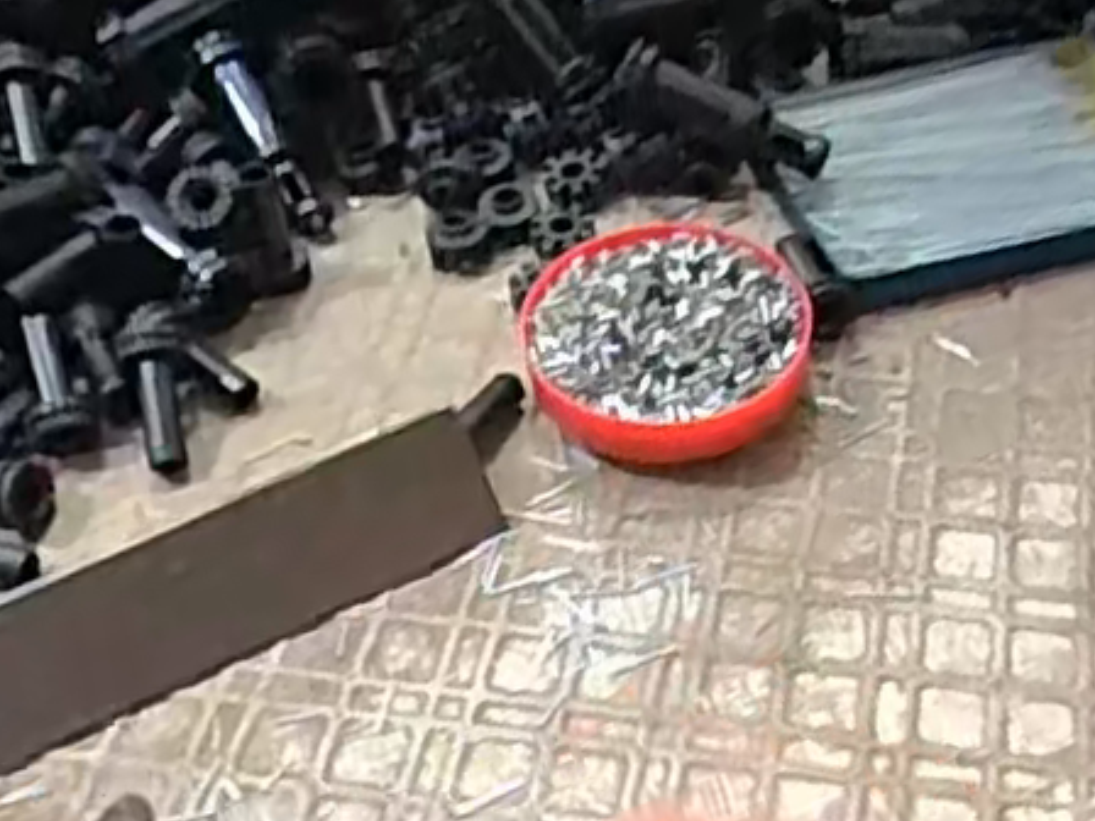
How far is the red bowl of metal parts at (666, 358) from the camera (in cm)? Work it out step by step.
Endpoints: (519, 343), (813, 343)
Actual span ~ 8.1 cm
Apparent span = 813 - 519 = 294 px
Focal length ~ 1550 px
Depth = focal length * actual span / apparent span = 1550 * 8.1 / 294 = 42.7 cm
